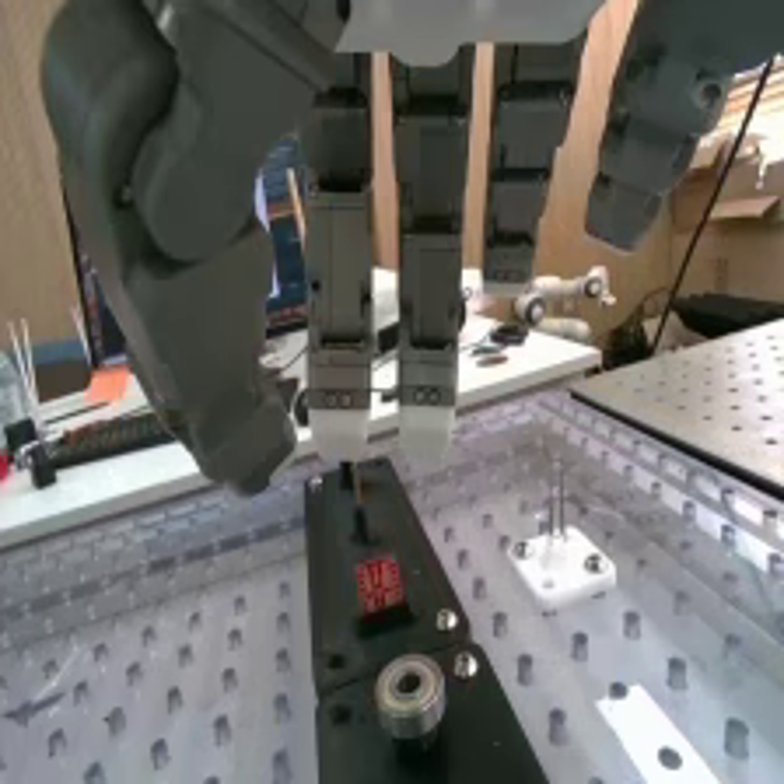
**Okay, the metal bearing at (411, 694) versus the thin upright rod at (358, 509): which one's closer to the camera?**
the metal bearing

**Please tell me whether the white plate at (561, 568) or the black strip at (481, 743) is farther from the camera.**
the white plate

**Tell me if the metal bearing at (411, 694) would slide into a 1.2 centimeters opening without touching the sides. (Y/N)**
N

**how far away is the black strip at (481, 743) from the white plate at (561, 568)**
0.088 meters

